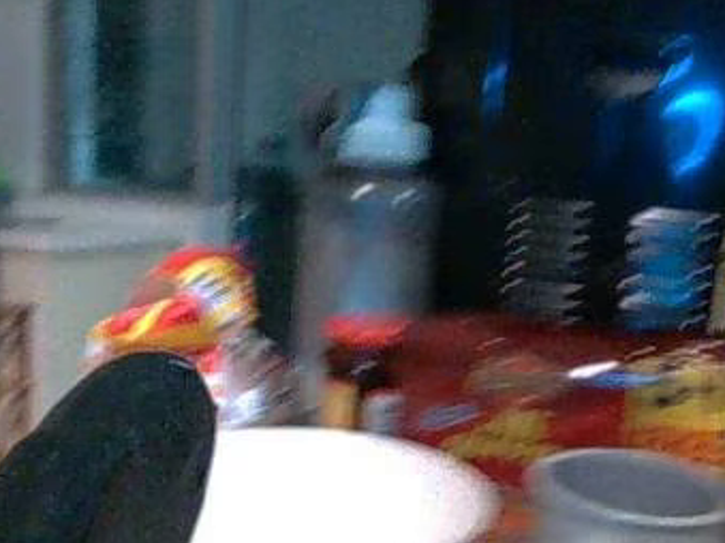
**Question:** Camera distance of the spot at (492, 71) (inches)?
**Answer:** It's 25.0 in away.

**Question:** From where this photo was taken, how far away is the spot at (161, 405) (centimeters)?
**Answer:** I'd estimate 8.5 cm.

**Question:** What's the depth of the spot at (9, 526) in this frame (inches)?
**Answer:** Looks like 2.5 in.

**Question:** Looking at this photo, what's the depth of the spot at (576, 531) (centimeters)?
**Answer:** Looks like 32.3 cm.

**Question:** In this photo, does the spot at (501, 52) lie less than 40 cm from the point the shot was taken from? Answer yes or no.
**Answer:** no

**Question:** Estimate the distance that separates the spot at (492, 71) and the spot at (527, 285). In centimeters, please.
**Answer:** That's roughly 15.7 cm.

